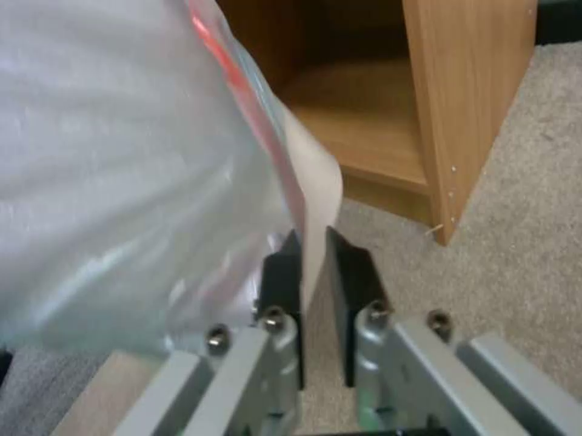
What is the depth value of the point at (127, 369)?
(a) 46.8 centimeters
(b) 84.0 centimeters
a
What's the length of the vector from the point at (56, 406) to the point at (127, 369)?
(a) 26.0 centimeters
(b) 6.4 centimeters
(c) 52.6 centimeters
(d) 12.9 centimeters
d
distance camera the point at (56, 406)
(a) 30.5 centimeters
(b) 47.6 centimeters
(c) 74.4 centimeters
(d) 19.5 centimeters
b
